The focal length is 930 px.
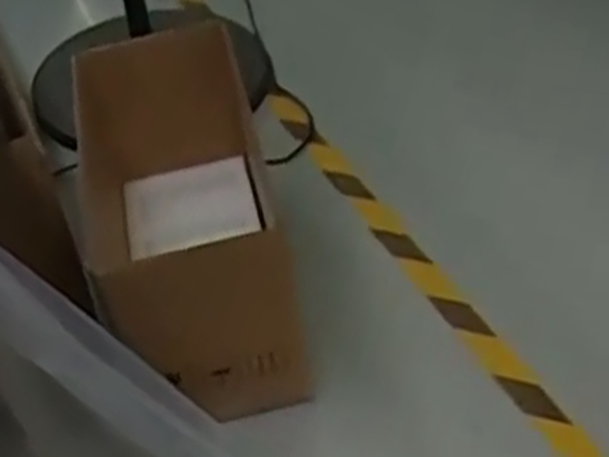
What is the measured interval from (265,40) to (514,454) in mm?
703

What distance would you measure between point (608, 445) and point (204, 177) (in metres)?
0.683

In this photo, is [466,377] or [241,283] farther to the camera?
[466,377]

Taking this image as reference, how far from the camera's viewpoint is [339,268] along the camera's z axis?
1.165m

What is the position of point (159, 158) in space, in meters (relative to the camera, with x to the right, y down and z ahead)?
(-0.228, -0.110, 1.468)

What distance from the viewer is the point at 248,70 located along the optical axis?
136.2cm

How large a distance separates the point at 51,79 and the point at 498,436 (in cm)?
79.4

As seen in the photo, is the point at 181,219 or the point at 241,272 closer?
the point at 241,272

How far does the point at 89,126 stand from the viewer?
109.9cm

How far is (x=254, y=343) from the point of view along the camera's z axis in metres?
1.060

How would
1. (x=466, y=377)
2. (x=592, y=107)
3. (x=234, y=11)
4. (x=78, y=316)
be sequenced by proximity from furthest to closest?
(x=234, y=11) > (x=466, y=377) > (x=592, y=107) > (x=78, y=316)

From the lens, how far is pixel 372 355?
47.84 inches

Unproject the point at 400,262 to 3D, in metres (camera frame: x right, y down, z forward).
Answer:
(0.125, 0.043, 1.214)

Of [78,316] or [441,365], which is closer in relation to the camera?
[78,316]

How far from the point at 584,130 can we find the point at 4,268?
45.2cm

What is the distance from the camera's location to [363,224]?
3.927 ft

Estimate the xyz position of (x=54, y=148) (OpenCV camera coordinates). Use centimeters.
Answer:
(-36.4, -11.7, 135.3)

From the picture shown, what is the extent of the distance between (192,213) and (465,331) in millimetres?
382

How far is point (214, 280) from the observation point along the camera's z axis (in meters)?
0.991

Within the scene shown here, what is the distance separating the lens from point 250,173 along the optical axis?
1.125m

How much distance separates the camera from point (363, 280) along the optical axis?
1.179 m

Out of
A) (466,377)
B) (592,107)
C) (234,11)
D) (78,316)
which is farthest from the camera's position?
(234,11)

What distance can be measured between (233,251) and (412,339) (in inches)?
13.17
